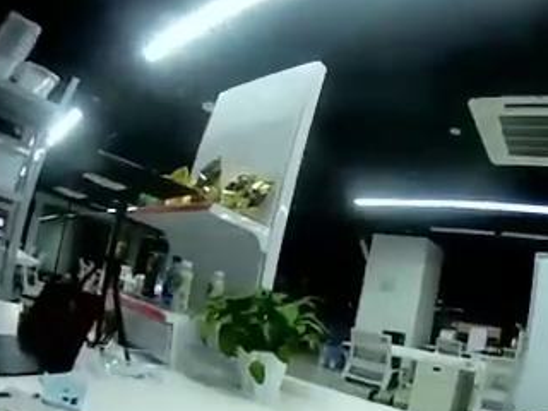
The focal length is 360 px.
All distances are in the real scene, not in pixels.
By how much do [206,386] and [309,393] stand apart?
13.93 inches

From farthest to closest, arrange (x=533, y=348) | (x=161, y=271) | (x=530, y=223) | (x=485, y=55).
(x=530, y=223) → (x=485, y=55) → (x=161, y=271) → (x=533, y=348)

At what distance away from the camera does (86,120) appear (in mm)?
4203

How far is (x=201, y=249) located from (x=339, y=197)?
3476 mm

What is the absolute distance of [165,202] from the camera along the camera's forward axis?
141.2 cm

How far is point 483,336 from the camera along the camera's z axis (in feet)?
14.39

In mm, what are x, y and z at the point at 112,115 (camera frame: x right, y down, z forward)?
(-2004, -1143, 4017)

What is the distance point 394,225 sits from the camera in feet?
17.70

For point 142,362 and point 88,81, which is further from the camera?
point 88,81

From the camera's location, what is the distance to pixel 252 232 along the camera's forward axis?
1305 mm

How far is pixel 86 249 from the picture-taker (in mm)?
6267

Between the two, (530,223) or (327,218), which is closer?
(530,223)

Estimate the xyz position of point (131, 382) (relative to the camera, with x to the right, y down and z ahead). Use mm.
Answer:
(-389, 424, 793)

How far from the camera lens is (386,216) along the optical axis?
5.17 meters

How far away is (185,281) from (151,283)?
52.4 centimetres

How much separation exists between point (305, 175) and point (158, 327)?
11.609ft

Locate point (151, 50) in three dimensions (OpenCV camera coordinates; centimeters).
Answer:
(-98.7, -121.0, 250.8)

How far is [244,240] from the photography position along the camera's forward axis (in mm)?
1405

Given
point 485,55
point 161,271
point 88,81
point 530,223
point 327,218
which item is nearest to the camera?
point 161,271

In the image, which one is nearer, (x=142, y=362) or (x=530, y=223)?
(x=142, y=362)

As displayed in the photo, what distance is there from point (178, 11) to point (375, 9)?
1.40 m

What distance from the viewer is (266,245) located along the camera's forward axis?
1350 mm

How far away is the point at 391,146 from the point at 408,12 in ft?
5.31
